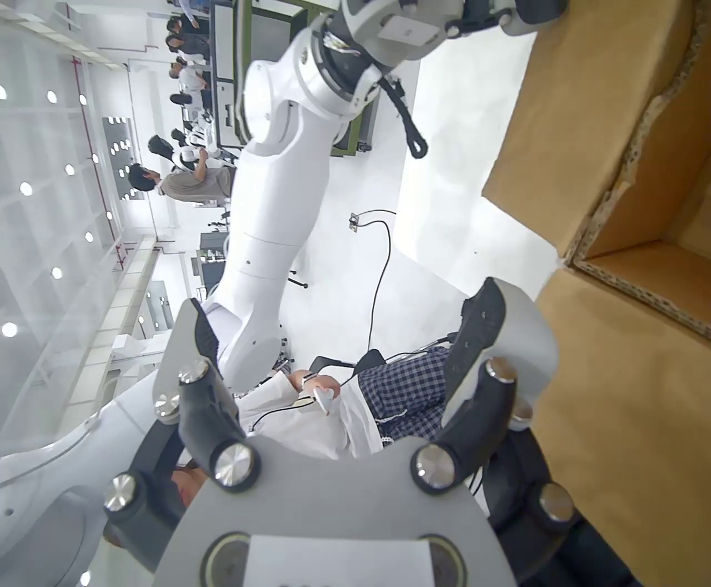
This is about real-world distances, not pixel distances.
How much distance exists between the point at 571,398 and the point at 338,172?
227.3 cm

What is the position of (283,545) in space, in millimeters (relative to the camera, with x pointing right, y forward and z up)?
(-10, 46, -48)

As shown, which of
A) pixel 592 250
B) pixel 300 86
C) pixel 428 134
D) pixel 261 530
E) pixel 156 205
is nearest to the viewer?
pixel 261 530

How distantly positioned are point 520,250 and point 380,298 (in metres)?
1.528

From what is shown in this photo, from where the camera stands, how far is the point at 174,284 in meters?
5.450

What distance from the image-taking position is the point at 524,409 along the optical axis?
7.3cm

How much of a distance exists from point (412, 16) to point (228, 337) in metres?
0.307

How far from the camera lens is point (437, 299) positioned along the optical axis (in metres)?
1.380

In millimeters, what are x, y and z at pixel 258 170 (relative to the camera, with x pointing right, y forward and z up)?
(-80, 254, 109)

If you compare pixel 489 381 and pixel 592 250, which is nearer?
pixel 489 381

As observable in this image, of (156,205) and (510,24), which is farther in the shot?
(156,205)

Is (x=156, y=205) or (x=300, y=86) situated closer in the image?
(x=300, y=86)

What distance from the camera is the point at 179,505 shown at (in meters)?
0.067

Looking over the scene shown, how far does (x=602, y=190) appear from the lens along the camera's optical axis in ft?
0.414

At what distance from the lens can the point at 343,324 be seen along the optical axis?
7.832 ft

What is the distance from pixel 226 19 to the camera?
118.9 centimetres

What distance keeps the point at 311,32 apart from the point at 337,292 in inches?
88.81

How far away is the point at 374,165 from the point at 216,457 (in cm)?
188.4

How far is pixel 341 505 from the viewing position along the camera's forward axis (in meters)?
0.052

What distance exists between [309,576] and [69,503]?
36.7 centimetres

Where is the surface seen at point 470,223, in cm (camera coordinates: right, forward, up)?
(19.3, 38.8, 9.0)

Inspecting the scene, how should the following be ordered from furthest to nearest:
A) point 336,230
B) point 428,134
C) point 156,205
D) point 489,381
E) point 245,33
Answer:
point 156,205 > point 336,230 > point 245,33 > point 428,134 > point 489,381

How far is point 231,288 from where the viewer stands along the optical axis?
28.4 centimetres
